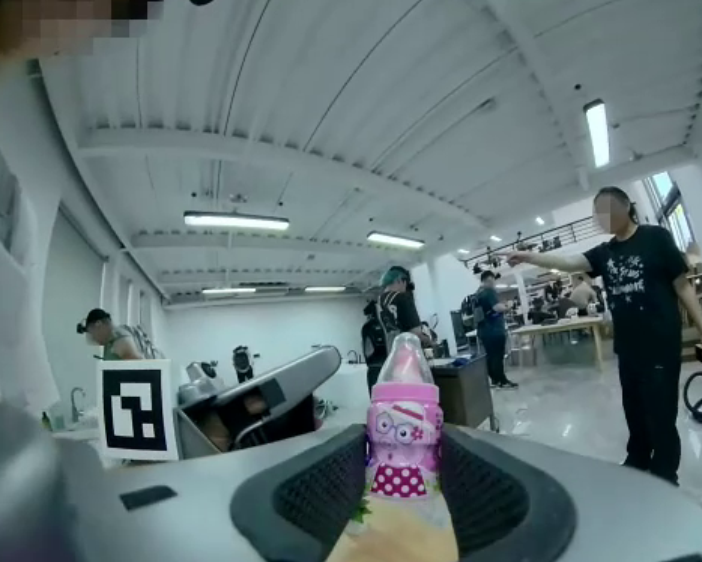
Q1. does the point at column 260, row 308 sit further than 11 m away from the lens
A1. No.

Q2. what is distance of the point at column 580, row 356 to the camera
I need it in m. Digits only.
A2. 2.35

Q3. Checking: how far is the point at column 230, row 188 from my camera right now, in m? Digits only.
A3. 2.50

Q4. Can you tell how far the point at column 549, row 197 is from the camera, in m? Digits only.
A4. 2.81

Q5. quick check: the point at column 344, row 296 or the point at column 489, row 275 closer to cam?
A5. point at column 489, row 275

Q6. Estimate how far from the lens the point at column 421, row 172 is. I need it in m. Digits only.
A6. 2.56

